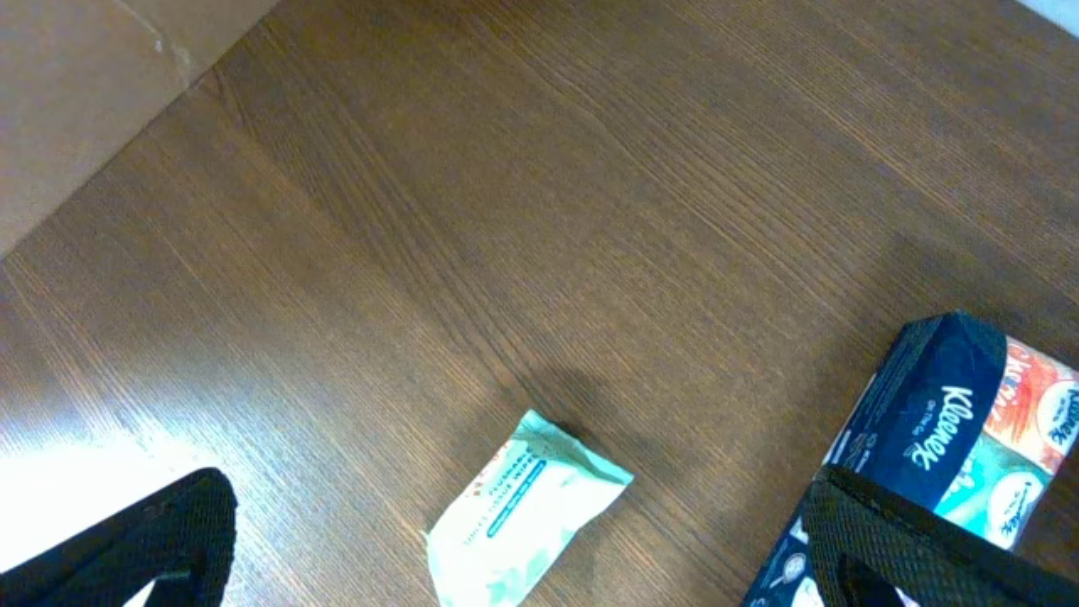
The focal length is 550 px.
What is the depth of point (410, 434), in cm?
34.7
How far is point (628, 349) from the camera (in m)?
0.343
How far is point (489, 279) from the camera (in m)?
0.362
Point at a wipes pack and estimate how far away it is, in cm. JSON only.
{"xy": [545, 486], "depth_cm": 28.7}
